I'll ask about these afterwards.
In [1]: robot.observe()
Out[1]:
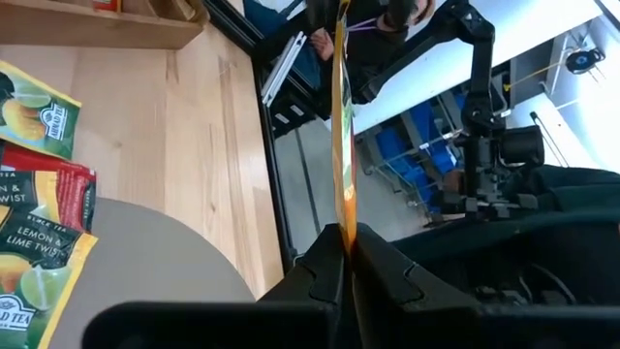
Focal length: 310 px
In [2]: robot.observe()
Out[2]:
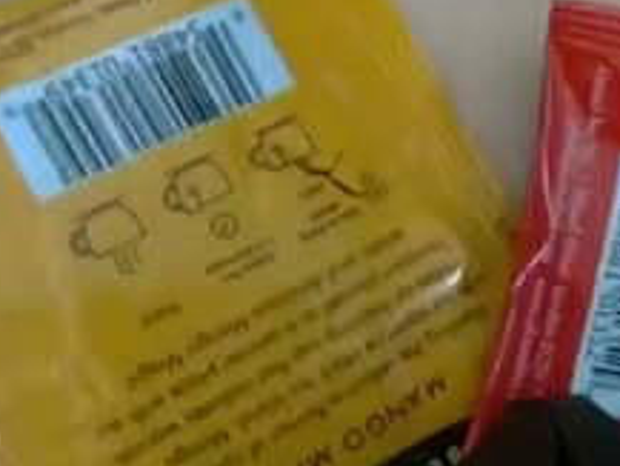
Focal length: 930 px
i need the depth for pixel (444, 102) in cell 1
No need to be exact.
~3.40 metres
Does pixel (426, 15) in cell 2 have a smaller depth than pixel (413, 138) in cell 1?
Yes
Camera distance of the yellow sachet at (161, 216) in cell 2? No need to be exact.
~0.11 metres
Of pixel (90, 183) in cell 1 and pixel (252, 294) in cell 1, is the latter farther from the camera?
Yes
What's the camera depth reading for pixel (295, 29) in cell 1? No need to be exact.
~0.58 metres
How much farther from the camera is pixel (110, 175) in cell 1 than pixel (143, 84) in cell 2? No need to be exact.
0.17 metres
